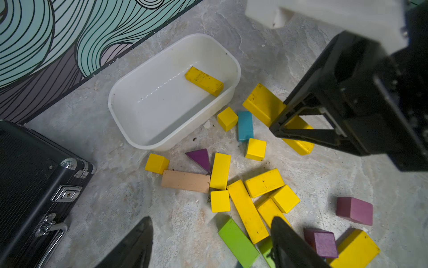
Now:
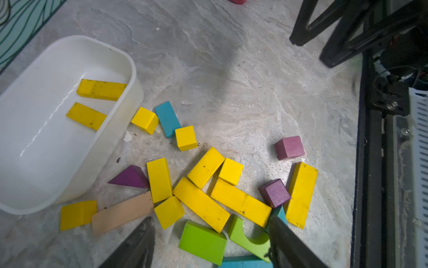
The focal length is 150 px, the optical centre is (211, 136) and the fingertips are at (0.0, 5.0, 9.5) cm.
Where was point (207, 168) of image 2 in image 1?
[265, 184]
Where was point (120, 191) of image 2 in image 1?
[187, 163]
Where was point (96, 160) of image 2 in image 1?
[183, 133]
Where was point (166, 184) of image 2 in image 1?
[224, 177]
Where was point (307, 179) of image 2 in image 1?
[363, 252]
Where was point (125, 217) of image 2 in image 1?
[185, 185]
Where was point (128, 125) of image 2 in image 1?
[211, 116]
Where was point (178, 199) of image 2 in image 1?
[229, 195]
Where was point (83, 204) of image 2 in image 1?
[163, 159]
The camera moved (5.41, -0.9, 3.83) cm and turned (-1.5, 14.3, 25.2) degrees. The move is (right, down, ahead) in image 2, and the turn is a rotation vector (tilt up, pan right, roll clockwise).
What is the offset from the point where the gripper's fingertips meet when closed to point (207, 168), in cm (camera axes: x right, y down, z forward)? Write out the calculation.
Same point in image 1: (265, 184)
Lens distortion: small
With the camera's turn undone = (265, 184) rotated by (1.5, -14.3, -25.2) degrees = (239, 159)
Parallax in x = 239 - 207 = 32 px
Pixels from centre = 239 - 211 = 28 px
Depth = (focal length * move right - pixels from centre * move ahead) / parallax = (150 * 5.41 - 28 * 3.83) / 32 = (811.5 - 107.24) / 32 = 704.26 / 32 = 22.0 cm
Right of the camera ~ -0.6 cm
Down from the camera ~ 4.4 cm
Offset = (right, down, depth) - fingertips = (-0.6, 4.4, 22.0) - (0.0, 5.0, 9.5) = (-0.6, -0.6, 12.5) cm
Between the fingers? no
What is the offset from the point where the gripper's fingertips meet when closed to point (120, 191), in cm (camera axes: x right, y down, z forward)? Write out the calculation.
Same point in image 1: (187, 163)
Lens distortion: small
With the camera's turn undone = (187, 163) rotated by (1.5, -14.3, -25.2) degrees = (162, 177)
Parallax in x = 162 - 120 = 42 px
Pixels from centre = 162 - 211 = -49 px
Depth = (focal length * move right - pixels from centre * move ahead) / parallax = (150 * 5.41 - (-49) * 3.83) / 42 = (811.5 - (-187.67)) / 42 = 999.17 / 42 = 23.8 cm
Right of the camera ~ -14.4 cm
Down from the camera ~ 8.2 cm
Offset = (right, down, depth) - fingertips = (-14.4, 8.2, 23.8) - (0.0, 5.0, 9.5) = (-14.4, 3.2, 14.3) cm
Between the fingers? no
